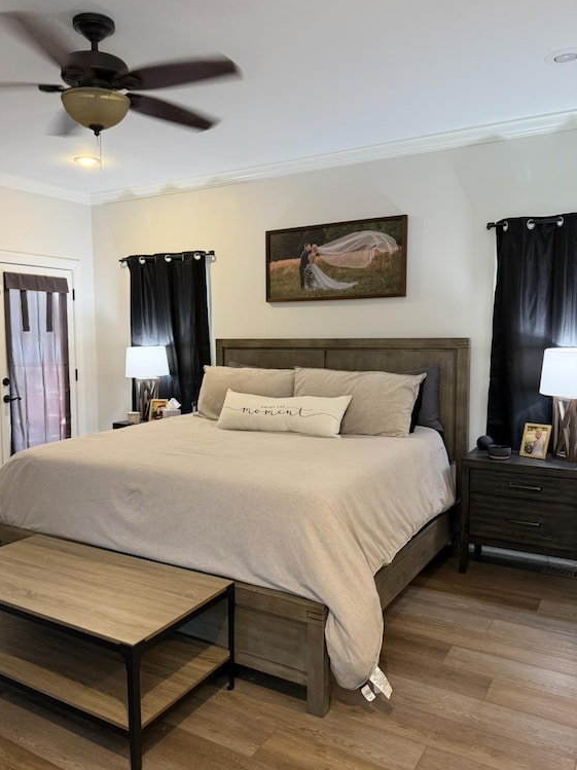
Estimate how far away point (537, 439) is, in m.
3.527
